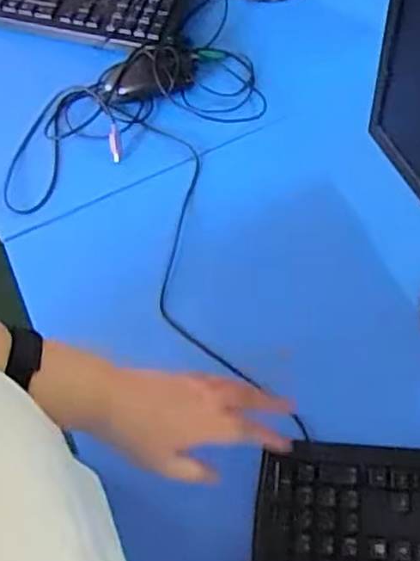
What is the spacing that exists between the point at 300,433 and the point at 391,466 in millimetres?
92

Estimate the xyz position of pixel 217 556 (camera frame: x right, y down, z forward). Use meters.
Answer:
(0.008, 0.231, 0.591)

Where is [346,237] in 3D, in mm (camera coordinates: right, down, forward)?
(150, -47, 741)

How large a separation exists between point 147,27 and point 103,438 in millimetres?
540

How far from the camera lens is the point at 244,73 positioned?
0.831 metres

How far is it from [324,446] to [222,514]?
110mm

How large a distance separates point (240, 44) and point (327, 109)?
0.153 m

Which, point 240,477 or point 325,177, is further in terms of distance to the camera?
point 325,177

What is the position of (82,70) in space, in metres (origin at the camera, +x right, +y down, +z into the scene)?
(-0.161, -0.268, 0.872)

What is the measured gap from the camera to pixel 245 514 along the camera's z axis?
59.5 centimetres

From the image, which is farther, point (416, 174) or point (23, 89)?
point (23, 89)

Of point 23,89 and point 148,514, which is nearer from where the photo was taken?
point 148,514

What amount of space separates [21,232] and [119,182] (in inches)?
4.86

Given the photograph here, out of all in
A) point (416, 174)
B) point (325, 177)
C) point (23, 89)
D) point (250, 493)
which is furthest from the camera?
point (23, 89)

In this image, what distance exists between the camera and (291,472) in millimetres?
604

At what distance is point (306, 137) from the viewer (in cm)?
78.4

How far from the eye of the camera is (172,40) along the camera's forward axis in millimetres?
829

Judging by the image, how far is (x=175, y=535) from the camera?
59.5 cm

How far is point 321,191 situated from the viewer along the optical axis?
2.485ft

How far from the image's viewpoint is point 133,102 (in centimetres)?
82.3

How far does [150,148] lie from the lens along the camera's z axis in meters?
0.803

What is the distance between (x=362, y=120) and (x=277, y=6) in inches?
8.22

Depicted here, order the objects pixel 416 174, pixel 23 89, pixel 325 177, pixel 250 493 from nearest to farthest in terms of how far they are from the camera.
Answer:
pixel 250 493 < pixel 416 174 < pixel 325 177 < pixel 23 89
